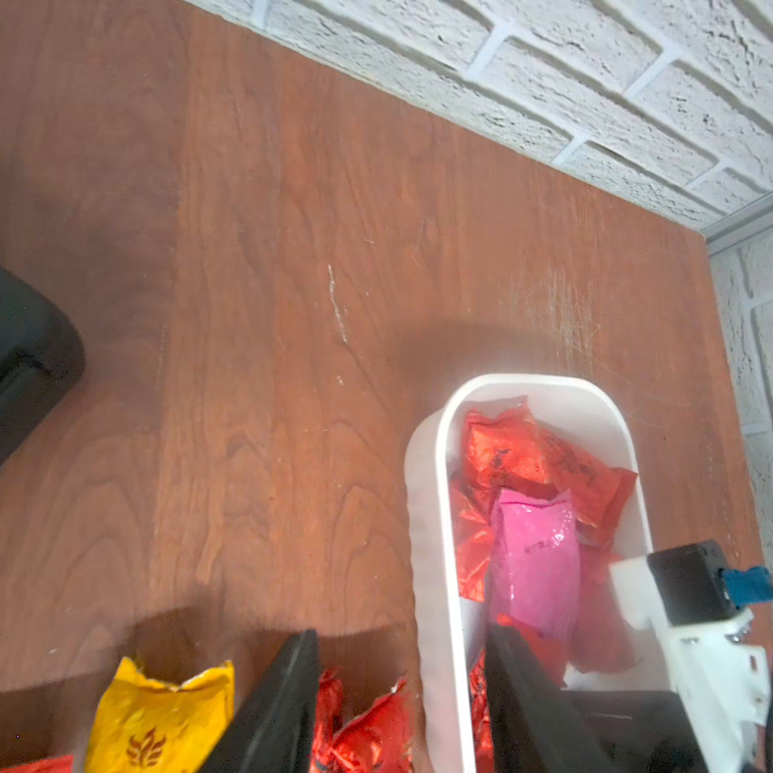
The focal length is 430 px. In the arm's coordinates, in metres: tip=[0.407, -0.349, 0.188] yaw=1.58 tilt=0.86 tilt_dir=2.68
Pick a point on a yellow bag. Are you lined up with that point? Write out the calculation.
Yellow bag: pixel (160, 726)
Where the gripper would land if it went straight down: (261, 573)
Error right in the image ≈ -0.043 m
Error up in the image ≈ -0.053 m
Image right, in the arm's axes = (cos(yaw), sin(yaw)) = (cos(1.58), sin(1.58)) = (-0.009, 1.000)
Image up, in the arm's axes = (-sin(yaw), cos(yaw)) = (-1.000, -0.009)
Move = error right * image right + error up * image up = -0.043 * (-0.009, 1.000) + (-0.053) * (-1.000, -0.009) = (0.053, -0.043) m
Target = tip + move = (0.407, -0.349) + (0.053, -0.043) = (0.460, -0.392) m
Length of the move = sqrt(0.053^2 + (-0.043)^2) = 0.068 m
Lined up (within 0.02 m)? 0.068 >= 0.02, so no
